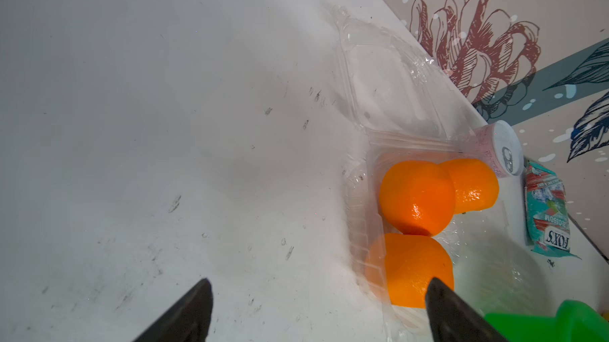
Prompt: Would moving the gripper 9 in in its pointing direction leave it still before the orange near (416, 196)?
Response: nope

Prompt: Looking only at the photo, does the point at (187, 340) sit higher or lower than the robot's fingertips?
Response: The point at (187, 340) is lower in the photo.

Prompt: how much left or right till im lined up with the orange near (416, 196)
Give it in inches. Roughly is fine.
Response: Maybe 4 in to the right.

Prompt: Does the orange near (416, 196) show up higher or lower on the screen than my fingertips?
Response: In the camera image, the orange near (416, 196) appears higher than the fingertips.

